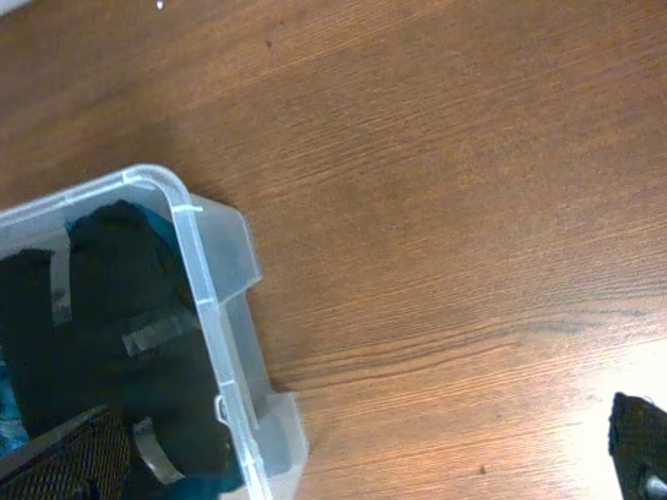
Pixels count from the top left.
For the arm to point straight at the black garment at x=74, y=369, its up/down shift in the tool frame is 11.0 cm down.
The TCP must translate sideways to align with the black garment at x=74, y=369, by 17.0 cm to the left.
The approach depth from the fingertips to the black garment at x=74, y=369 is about 15.9 cm.
